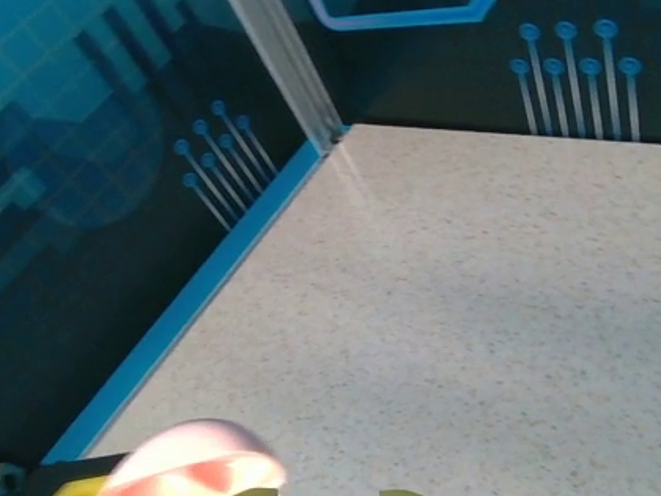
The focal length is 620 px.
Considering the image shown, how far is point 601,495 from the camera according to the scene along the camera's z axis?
0.420 meters

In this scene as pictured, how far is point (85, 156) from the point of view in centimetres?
68.7

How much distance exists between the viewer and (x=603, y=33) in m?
0.577

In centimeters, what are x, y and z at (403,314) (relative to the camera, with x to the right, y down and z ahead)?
(7.2, 6.6, 60.9)

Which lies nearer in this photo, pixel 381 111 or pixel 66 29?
pixel 66 29

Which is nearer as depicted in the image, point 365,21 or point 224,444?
point 224,444

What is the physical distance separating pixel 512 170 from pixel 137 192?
434 mm

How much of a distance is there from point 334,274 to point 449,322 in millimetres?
159

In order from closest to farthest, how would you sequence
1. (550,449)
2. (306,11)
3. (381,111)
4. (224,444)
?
(224,444) < (550,449) < (306,11) < (381,111)

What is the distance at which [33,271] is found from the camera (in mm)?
665

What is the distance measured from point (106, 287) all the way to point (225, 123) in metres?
0.261

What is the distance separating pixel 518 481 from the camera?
0.450m

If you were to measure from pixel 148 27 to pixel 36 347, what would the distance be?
38.4 centimetres

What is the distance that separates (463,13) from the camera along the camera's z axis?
2.135ft

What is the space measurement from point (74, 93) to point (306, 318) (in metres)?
0.346

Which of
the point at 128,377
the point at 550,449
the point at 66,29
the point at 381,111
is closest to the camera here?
the point at 550,449

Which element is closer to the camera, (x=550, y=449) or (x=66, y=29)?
(x=550, y=449)

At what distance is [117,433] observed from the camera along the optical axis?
0.664 meters

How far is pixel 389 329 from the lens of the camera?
0.602m

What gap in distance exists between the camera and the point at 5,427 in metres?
0.668

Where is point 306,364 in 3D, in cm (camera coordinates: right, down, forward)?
(-2.5, 11.8, 61.7)

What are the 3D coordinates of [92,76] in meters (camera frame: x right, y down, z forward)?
(-0.259, -0.186, 0.678)

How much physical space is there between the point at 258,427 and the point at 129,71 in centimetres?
42.3
